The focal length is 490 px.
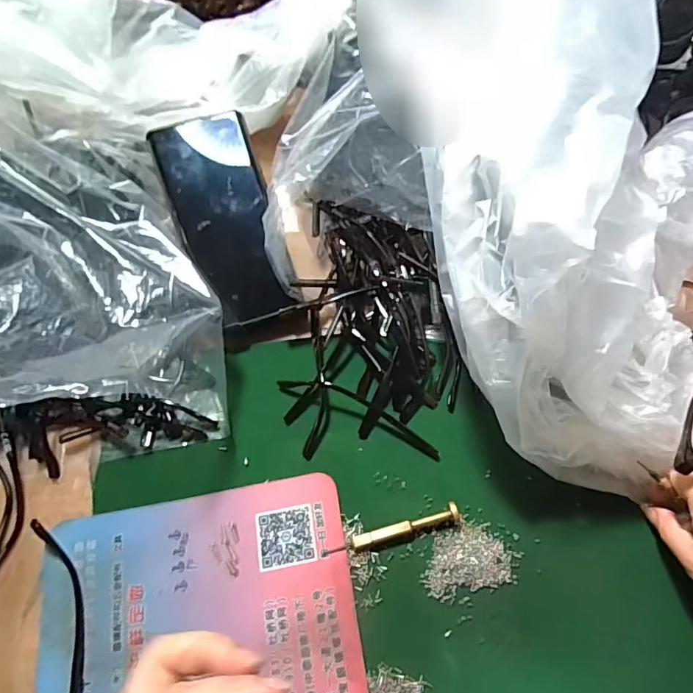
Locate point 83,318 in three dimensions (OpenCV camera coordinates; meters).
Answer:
(-0.158, -0.015, 0.314)

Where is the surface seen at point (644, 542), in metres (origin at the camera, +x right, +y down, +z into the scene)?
(0.206, 0.135, 0.305)

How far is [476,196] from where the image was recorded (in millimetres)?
274

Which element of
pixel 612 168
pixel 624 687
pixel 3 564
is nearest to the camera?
pixel 612 168

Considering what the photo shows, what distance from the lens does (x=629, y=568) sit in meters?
0.30

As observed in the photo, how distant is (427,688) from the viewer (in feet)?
0.92

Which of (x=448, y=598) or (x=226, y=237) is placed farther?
(x=226, y=237)

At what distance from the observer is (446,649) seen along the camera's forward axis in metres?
0.29

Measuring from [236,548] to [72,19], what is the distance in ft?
1.31

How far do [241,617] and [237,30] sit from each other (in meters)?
0.47

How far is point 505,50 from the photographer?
0.29 metres

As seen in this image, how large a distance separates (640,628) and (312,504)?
233 mm

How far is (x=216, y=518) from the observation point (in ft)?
1.11

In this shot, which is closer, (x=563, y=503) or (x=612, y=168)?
(x=612, y=168)

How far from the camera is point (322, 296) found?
401 mm

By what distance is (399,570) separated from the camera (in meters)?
0.31

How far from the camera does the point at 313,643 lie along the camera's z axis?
0.29 meters

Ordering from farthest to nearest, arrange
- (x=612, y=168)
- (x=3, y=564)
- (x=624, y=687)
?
(x=3, y=564) > (x=624, y=687) > (x=612, y=168)

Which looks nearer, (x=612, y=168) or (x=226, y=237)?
(x=612, y=168)

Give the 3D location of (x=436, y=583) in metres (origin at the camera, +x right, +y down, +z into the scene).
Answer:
(0.061, 0.160, 0.306)

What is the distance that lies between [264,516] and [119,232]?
224mm

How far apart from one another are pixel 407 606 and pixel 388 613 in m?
0.01

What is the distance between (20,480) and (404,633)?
11.50 inches
